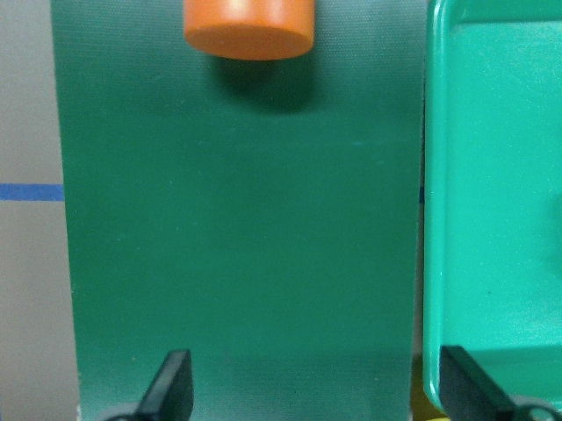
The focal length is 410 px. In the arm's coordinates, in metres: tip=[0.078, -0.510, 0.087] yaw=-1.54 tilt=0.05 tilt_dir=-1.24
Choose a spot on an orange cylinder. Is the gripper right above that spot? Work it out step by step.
Orange cylinder: at (242, 30)
Spot straight below the gripper: (306, 333)
Offset right in the picture ≈ -0.022 m
Offset up in the picture ≈ 0.118 m
Picture right, in the arm's axes = (cos(yaw), sin(yaw)) = (cos(-1.54), sin(-1.54)) = (0.031, -1.000)
Picture up, in the arm's axes = (-sin(yaw), cos(yaw)) = (1.000, 0.031)
Move = offset right · picture right + offset up · picture up = -0.022 · (0.031, -1.000) + 0.118 · (1.000, 0.031) = (0.117, 0.026) m
Goal = tip + move = (0.078, -0.510) + (0.117, 0.026) = (0.195, -0.484) m
Length of the move = √(0.117² + 0.026²) = 0.120 m
Lined up (within 0.02 m)? 0.120 ≥ 0.02, so no
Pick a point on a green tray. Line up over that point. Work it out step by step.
Green tray: at (494, 88)
Spot straight below the gripper: (306, 333)
Offset right in the picture ≈ 0.117 m
Offset up in the picture ≈ 0.118 m
Picture right, in the arm's axes = (cos(yaw), sin(yaw)) = (cos(-1.54), sin(-1.54)) = (0.031, -1.000)
Picture up, in the arm's axes = (-sin(yaw), cos(yaw)) = (1.000, 0.031)
Move = offset right · picture right + offset up · picture up = 0.117 · (0.031, -1.000) + 0.118 · (1.000, 0.031) = (0.122, -0.113) m
Goal = tip + move = (0.078, -0.510) + (0.122, -0.113) = (0.200, -0.623) m
Length of the move = √(0.122² + (-0.113)²) = 0.166 m
Lined up to begin with (within 0.02 m)? 0.166 ≥ 0.02, so no
